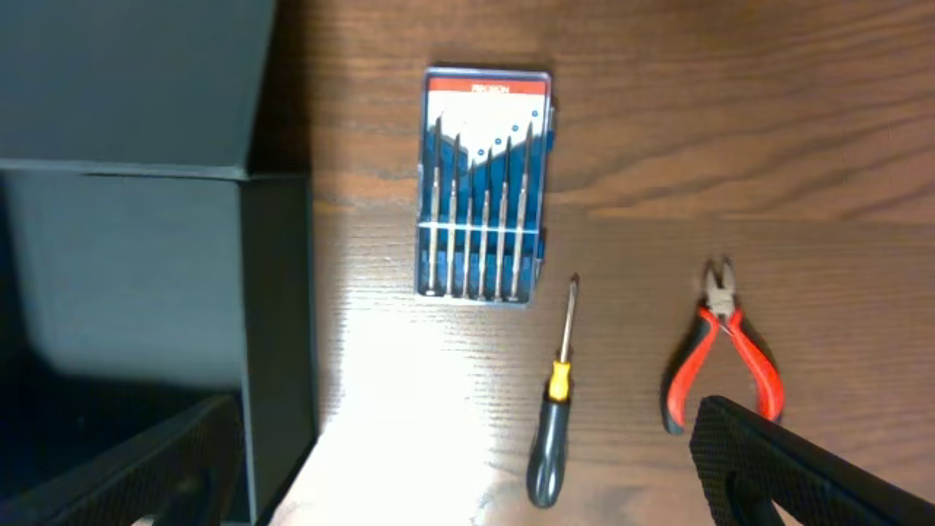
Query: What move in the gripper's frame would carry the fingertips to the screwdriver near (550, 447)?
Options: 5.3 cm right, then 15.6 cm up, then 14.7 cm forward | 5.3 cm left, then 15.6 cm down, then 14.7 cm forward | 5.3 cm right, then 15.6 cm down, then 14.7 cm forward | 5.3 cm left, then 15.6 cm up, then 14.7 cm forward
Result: 5.3 cm right, then 15.6 cm down, then 14.7 cm forward
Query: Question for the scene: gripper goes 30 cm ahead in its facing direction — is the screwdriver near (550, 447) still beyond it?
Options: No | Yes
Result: No
